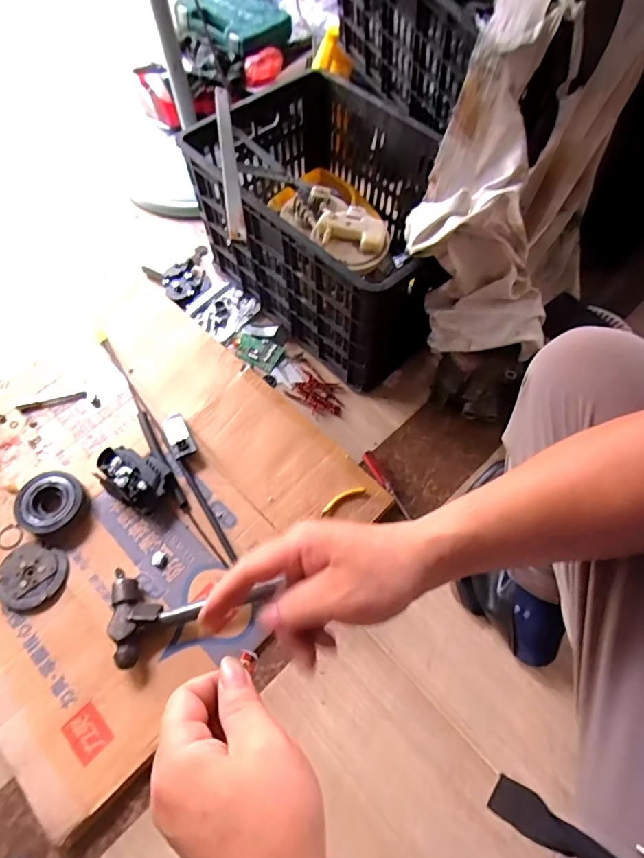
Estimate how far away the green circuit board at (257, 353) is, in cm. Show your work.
Edge pixels: (235, 340), (281, 362)
Physical span ≈ 10.2 cm
Apparent span = √((281 − 235)² + (362 − 340)²) = 51 px
Focal length ≈ 470 px
Distance from the camera = focal length × physical span ÷ apparent span = 470 × 10.2 ÷ 51 = 94.0 cm
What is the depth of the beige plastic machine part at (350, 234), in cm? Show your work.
Edge pixels: (321, 213), (384, 257)
Physical span ≈ 11.7 cm
Apparent span = √((384 − 321)² + (257 − 213)²) = 77 px
Distance from the camera = focal length × physical span ÷ apparent span = 470 × 11.7 ÷ 77 = 71.4 cm
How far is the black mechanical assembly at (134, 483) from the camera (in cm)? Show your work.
Edge pixels: (96, 465), (168, 488)
Physical span ≈ 12.5 cm
Apparent span = √((168 − 96)² + (488 − 465)²) = 76 px
Distance from the camera = focal length × physical span ÷ apparent span = 470 × 12.5 ÷ 76 = 77.3 cm
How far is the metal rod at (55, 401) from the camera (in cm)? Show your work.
Edge pixels: (17, 410), (87, 394)
Physical span ≈ 13.7 cm
Apparent span = √((87 − 17)² + (410 − 394)²) = 72 px
Distance from the camera = focal length × physical span ÷ apparent span = 470 × 13.7 ÷ 72 = 89.4 cm
